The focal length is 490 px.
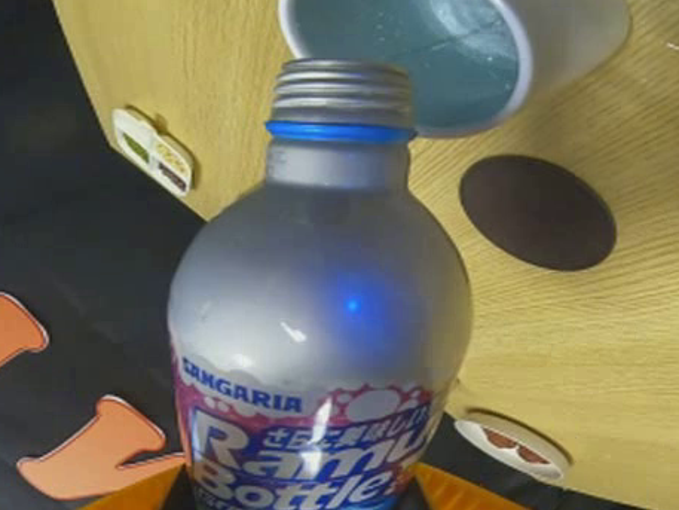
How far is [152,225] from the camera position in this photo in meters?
0.654

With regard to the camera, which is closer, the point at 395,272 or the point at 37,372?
the point at 395,272

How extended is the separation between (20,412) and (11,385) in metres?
0.045

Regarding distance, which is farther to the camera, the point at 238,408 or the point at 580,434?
the point at 580,434

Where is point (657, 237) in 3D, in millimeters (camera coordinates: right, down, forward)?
(143, -13, 185)

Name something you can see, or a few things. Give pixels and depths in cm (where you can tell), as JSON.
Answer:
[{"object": "round dark coaster", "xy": [537, 211], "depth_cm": 22.8}, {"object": "white cup", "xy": [504, 17]}, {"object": "silver metal bottle", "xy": [318, 344], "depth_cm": 7.6}]

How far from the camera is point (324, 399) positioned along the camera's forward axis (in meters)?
0.078

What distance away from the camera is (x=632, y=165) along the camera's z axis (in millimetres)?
171

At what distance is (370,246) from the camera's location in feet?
0.264

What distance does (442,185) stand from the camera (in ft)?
0.859

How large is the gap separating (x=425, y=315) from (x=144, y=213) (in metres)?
0.646

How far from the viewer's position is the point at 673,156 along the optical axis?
152mm

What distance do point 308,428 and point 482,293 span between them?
25.3 centimetres

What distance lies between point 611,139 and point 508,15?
4.41 inches

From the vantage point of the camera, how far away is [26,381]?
545 mm

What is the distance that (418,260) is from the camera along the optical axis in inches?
3.31

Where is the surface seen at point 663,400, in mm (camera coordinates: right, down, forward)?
(215, 98, 252)

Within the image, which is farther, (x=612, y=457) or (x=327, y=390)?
(x=612, y=457)
